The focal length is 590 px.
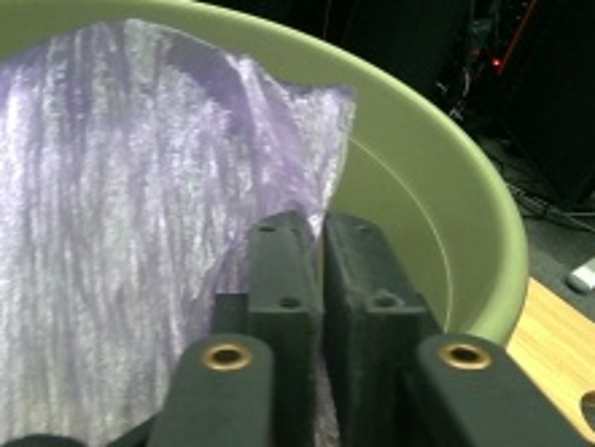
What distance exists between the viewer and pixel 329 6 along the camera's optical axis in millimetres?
1608

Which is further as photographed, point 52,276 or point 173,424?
point 52,276

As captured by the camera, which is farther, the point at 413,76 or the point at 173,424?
the point at 413,76

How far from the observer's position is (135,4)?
0.807 feet

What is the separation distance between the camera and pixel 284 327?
0.077m

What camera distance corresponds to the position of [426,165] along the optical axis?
0.229m

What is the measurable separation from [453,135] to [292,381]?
0.163 m

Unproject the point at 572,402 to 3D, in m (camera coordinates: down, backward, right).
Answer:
(0.122, -0.411, 0.186)

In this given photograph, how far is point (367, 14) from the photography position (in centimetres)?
161.1

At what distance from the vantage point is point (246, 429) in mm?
57

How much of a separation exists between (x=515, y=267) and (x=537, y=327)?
334 mm

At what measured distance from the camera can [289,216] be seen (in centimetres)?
11.9

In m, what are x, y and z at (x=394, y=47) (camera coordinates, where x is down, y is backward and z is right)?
(-0.492, -1.643, 0.266)

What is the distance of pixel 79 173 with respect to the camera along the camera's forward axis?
0.448ft

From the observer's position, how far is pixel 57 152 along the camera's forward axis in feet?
0.460

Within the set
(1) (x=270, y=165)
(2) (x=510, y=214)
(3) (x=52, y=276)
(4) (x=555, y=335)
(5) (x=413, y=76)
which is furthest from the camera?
(5) (x=413, y=76)

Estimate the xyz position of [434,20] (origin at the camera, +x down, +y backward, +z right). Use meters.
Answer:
(-0.545, -1.583, 0.364)

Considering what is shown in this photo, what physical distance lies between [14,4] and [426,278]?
7.40 inches

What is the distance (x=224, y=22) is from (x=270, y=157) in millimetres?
144

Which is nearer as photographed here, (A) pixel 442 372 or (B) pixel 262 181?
(A) pixel 442 372

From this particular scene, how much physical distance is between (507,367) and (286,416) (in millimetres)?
28

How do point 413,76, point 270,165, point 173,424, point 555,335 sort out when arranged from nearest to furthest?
1. point 173,424
2. point 270,165
3. point 555,335
4. point 413,76

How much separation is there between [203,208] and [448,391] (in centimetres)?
8.0
